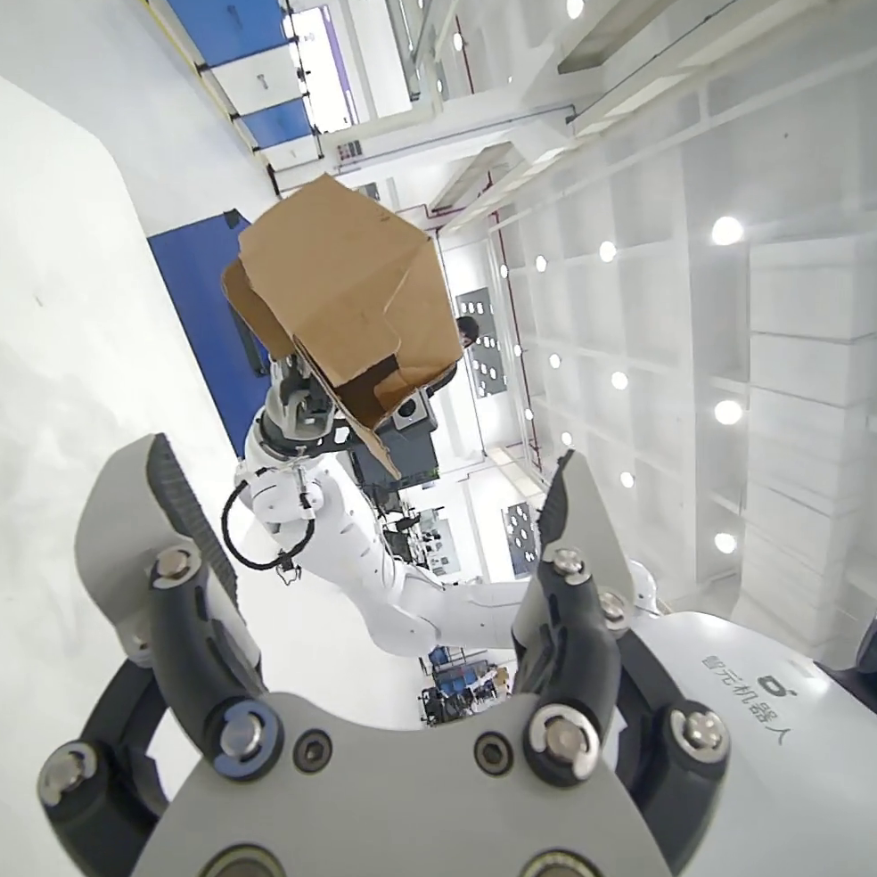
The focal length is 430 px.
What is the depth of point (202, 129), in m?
3.684
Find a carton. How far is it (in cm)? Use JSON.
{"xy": [331, 279], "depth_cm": 20.8}
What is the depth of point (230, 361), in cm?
74.6
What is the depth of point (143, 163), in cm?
230.6
